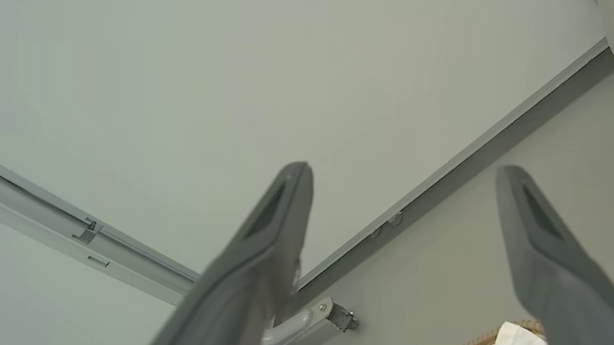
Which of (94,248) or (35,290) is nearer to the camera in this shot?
(35,290)

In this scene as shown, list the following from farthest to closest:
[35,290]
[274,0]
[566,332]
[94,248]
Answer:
[94,248] > [35,290] > [274,0] > [566,332]

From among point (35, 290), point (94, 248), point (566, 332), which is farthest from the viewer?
point (94, 248)

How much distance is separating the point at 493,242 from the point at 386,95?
310 mm

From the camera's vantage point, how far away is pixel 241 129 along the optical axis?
854mm

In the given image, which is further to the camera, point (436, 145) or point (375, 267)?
point (375, 267)

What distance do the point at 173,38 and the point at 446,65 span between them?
445mm

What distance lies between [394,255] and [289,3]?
54.6cm

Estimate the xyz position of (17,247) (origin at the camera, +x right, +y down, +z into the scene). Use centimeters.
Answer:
(-46.6, 12.1, 83.9)

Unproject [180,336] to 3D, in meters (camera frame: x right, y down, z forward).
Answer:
(-0.018, 0.024, 0.073)

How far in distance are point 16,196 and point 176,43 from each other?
0.45 metres

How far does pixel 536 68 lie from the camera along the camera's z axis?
0.72 metres

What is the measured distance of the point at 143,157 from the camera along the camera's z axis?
2.983ft

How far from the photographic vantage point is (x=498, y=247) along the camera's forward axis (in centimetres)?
73.2

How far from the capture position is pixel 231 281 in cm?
8.3

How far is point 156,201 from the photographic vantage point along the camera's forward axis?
97.0 cm

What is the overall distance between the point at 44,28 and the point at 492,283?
0.81 metres

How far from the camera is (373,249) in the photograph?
1.04 metres

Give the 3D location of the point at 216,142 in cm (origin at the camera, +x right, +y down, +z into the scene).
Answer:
(-16.0, -5.6, 87.6)

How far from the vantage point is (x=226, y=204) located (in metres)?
0.96

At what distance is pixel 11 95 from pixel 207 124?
12.89 inches

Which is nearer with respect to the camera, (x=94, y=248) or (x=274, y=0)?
(x=274, y=0)

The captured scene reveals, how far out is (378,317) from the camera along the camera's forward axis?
2.929ft
